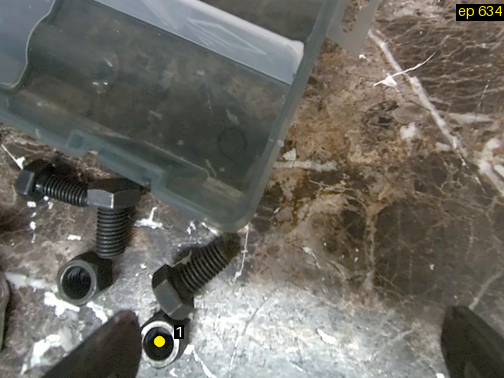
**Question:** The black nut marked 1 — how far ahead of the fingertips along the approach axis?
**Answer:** about 3.8 cm

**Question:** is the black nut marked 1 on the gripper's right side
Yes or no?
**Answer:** no

